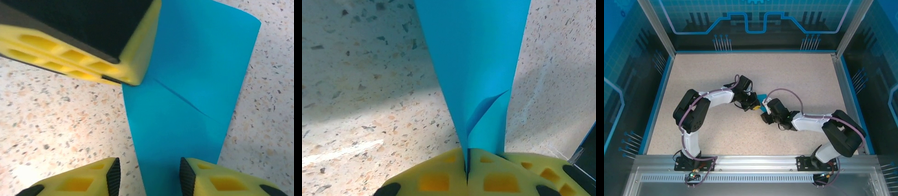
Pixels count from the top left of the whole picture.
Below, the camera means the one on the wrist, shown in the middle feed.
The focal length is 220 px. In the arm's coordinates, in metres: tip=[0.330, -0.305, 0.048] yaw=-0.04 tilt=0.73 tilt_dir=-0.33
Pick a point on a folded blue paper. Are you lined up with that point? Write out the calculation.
Folded blue paper: pixel (470, 31)
Spot straight below the gripper: (423, 111)
Gap right in the image ≈ 0.029 m
Gap up in the image ≈ 0.039 m
Image right, in the arm's axes = (cos(yaw), sin(yaw)) = (cos(-0.04), sin(-0.04)) = (0.999, -0.040)
Image up, in the arm's axes = (-sin(yaw), cos(yaw)) = (0.040, 0.999)
Move = gap right × image right + gap up × image up = 0.029 × (0.999, -0.040) + 0.039 × (0.040, 0.999) = (0.031, 0.038) m
Goal = tip + move = (0.330, -0.305) + (0.031, 0.038) = (0.361, -0.267) m
Distance to move = √(0.031² + 0.038²) = 0.049 m
Lined up (within 0.02 m)? 0.049 ≥ 0.02, so no
